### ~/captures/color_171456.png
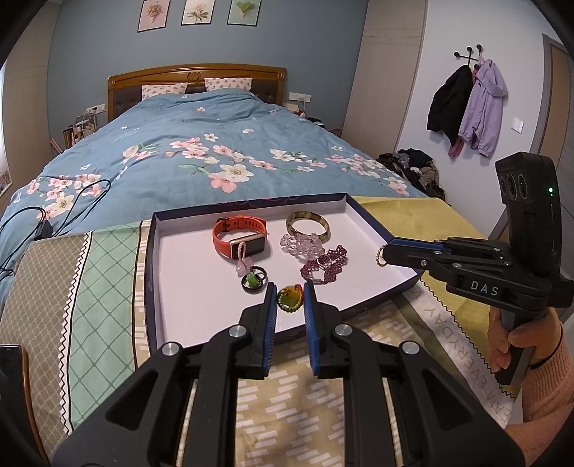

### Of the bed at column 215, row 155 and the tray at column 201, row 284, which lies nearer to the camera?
tray

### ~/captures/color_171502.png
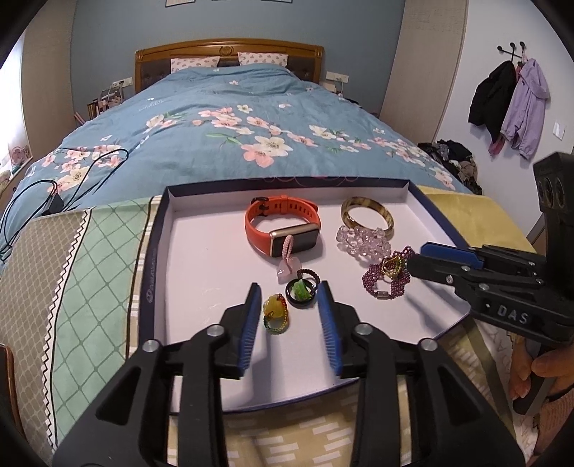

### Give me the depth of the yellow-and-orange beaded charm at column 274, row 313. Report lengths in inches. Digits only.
5.4

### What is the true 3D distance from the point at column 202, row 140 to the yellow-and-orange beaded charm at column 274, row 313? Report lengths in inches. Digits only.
16.6

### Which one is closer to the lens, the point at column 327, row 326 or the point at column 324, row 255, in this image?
point at column 327, row 326

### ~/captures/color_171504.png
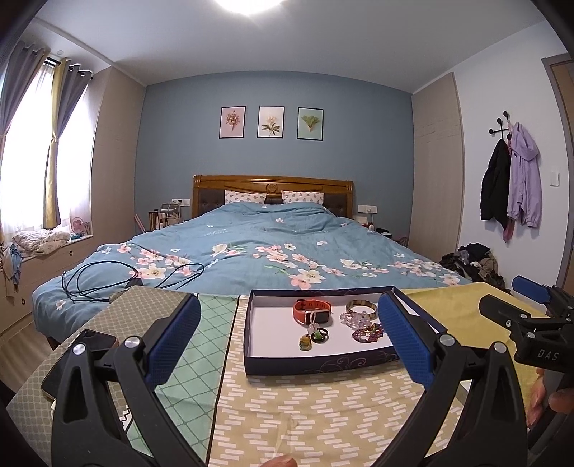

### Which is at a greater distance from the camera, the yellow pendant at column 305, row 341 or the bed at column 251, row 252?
bed

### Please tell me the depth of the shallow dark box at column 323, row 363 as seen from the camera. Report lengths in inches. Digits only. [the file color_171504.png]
9.0

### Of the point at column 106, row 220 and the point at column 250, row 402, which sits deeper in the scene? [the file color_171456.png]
point at column 106, row 220

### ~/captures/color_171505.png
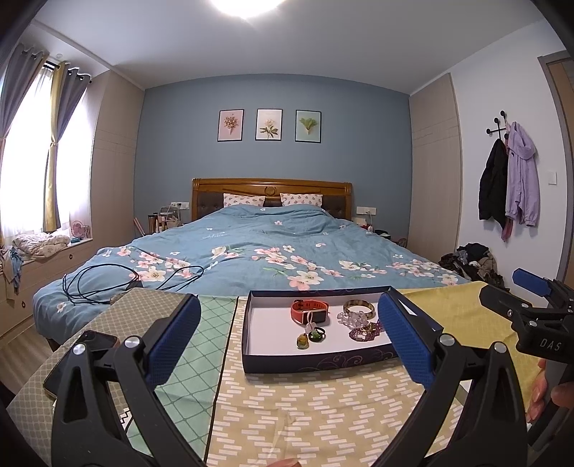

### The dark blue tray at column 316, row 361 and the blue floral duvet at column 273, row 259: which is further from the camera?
blue floral duvet

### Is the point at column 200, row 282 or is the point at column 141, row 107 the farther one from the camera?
point at column 141, row 107

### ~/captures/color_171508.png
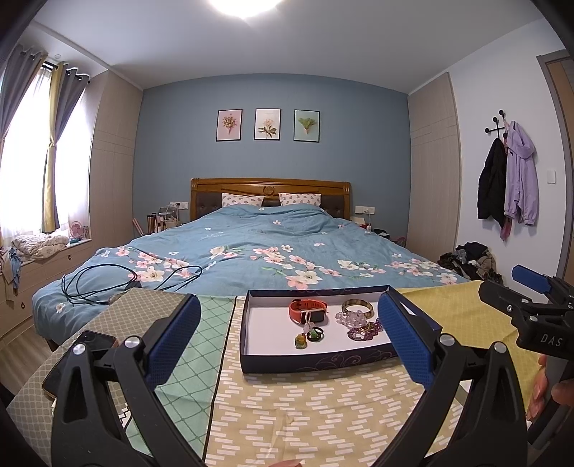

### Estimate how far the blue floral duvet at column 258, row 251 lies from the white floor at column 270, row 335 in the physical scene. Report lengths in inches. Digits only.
23.7

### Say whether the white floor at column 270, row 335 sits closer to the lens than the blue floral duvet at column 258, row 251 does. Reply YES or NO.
YES

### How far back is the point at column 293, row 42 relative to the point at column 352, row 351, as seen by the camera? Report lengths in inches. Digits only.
52.6

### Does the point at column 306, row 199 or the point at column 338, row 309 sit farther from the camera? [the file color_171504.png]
point at column 306, row 199

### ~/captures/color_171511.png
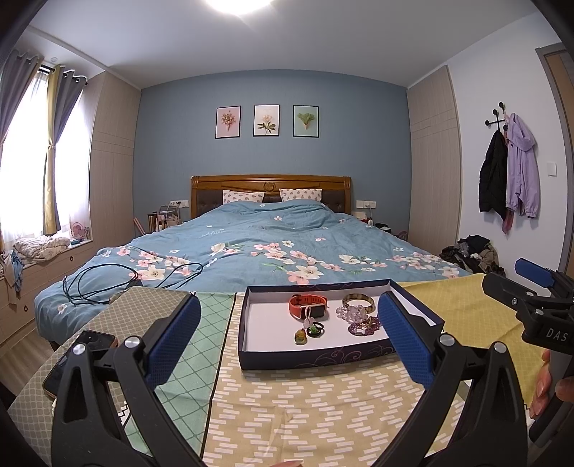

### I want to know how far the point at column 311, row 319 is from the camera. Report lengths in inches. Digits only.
13.0

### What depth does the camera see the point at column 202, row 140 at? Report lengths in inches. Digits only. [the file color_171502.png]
16.8

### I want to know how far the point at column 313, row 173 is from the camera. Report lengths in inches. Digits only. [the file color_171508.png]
97.0

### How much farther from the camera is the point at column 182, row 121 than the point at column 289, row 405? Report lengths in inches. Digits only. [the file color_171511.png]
82.0

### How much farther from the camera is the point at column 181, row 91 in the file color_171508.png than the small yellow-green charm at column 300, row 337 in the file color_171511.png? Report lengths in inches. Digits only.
75.0

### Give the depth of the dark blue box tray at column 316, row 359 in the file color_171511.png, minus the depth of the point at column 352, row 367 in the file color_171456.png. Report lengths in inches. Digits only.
6.8

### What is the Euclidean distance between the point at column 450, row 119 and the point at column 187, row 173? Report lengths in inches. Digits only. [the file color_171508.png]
119.1

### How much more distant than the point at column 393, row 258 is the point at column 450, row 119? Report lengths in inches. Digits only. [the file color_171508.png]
20.2

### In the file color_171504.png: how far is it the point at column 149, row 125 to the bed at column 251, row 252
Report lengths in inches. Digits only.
104.3

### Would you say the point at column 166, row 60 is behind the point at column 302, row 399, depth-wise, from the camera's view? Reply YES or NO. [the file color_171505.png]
YES

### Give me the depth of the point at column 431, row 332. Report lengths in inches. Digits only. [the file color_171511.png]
2.7

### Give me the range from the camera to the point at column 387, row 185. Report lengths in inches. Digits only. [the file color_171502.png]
10.3

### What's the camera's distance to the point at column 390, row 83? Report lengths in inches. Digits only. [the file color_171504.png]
85.6

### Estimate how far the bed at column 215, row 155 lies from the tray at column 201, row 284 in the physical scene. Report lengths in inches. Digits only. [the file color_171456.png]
20.8

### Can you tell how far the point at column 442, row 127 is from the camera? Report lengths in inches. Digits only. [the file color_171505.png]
69.6

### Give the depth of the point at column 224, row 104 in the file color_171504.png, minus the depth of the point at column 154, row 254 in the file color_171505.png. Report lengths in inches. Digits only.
51.3

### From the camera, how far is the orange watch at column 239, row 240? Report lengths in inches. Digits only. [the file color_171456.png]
9.3

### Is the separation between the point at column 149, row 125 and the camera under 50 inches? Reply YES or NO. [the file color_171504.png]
NO

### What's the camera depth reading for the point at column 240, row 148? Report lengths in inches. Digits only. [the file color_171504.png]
93.2

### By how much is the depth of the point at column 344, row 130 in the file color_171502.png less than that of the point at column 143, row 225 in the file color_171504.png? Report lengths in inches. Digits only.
65.7

